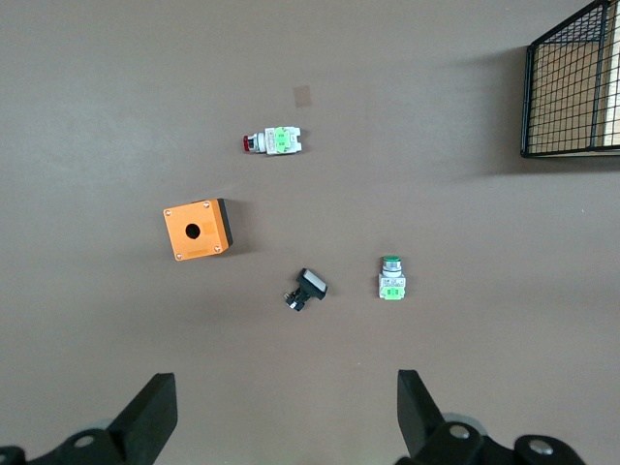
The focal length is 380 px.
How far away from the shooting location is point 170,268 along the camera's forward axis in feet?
1.993

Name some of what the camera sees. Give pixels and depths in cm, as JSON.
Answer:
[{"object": "red button", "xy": [272, 142], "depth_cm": 54.0}]

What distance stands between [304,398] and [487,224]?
412 millimetres

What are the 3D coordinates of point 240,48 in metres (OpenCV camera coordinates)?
(-0.106, -0.275, 0.546)

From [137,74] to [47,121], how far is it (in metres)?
0.162

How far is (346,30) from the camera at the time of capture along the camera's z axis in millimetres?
535

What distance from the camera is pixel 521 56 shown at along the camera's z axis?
53.0 cm

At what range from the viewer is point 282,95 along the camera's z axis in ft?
1.820

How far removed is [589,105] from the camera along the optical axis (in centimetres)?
42.5

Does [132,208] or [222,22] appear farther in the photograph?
[132,208]

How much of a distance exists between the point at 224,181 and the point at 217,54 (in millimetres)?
185

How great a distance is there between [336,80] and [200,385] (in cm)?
54.2

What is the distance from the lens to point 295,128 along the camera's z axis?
54.6 cm

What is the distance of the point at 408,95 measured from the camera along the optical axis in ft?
1.792

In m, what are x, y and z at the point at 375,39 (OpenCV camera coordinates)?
(0.089, -0.283, 0.535)

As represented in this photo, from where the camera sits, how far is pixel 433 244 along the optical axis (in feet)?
1.906

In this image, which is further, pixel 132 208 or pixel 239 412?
pixel 239 412

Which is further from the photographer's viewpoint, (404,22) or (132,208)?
(132,208)
